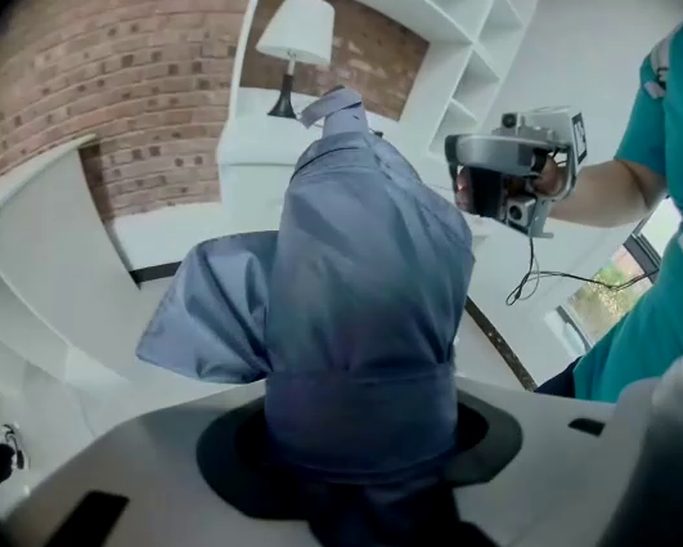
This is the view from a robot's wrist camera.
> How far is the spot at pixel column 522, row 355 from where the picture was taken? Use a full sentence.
The z-distance from the camera to the spot at pixel column 522, row 355 is 811 millimetres.
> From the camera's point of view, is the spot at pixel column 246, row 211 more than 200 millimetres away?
yes
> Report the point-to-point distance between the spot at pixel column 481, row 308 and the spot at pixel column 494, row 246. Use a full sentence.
The spot at pixel column 494, row 246 lies at a distance from the spot at pixel column 481, row 308 of about 407 millimetres.
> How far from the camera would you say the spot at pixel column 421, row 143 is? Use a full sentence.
The spot at pixel column 421, row 143 has a depth from the camera of 755 millimetres.
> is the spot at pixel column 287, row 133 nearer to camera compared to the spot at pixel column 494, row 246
yes
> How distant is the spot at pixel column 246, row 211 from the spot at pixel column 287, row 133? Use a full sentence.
Measured point to point, the spot at pixel column 287, row 133 and the spot at pixel column 246, row 211 are 248 millimetres apart.
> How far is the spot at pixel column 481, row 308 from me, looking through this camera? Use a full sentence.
The camera is separated from the spot at pixel column 481, row 308 by 1050 millimetres.
